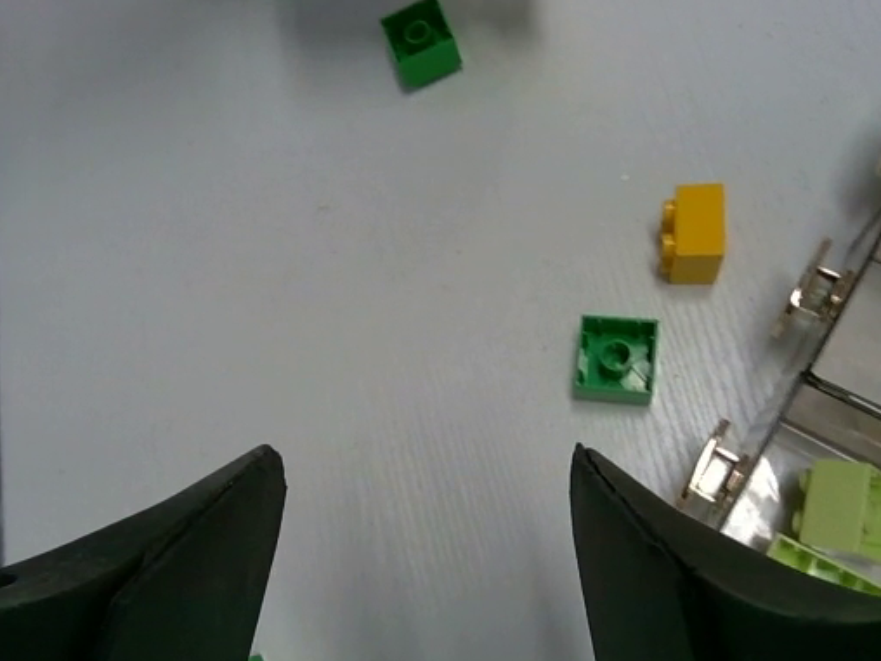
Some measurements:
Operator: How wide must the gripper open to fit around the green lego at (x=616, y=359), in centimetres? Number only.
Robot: 3.3
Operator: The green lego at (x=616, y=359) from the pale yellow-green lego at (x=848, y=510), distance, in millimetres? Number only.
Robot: 102
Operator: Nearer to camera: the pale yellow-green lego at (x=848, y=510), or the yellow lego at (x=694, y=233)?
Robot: pale yellow-green lego
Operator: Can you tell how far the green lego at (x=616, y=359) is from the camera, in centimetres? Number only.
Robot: 28.7
